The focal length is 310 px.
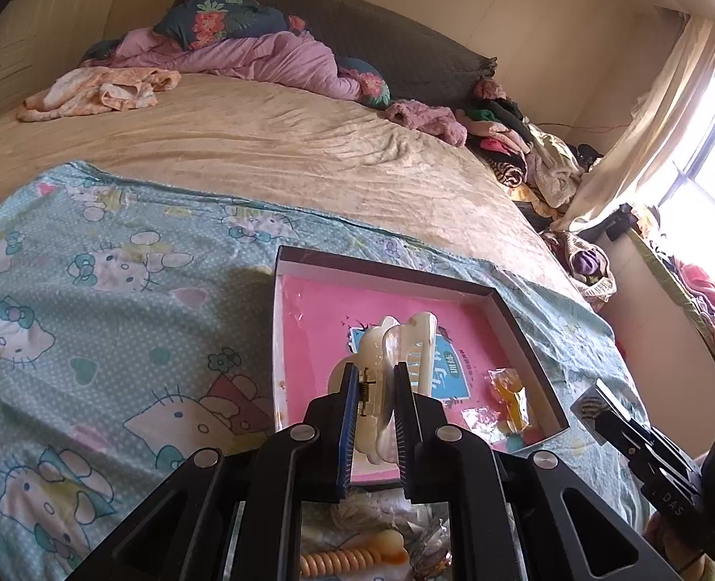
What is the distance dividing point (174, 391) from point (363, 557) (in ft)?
0.58

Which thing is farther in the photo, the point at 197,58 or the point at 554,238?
the point at 554,238

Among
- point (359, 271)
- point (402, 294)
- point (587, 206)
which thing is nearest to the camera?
point (359, 271)

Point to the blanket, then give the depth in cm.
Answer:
(121, 300), 20.6 cm

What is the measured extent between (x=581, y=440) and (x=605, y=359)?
28.4cm

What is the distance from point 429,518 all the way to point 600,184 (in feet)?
6.42

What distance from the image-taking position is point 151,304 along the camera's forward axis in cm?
21.9

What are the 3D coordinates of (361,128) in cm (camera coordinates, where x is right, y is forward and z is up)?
(0.6, 93.0, 53.1)

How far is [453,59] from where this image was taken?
4.952 ft

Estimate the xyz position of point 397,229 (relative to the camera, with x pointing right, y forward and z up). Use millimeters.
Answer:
(63, 498, 100)

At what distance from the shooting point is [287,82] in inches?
43.10

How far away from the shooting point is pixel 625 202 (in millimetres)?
1336

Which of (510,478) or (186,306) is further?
(186,306)

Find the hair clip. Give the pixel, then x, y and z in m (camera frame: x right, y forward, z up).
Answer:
(400, 341), at (0.019, 0.136, -0.022)

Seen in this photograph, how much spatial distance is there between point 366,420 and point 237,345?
6.48 inches

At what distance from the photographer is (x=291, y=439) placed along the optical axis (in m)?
0.07

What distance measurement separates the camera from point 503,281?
20.14 inches

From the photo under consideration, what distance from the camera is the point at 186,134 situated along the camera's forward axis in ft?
1.61

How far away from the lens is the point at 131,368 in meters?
0.19
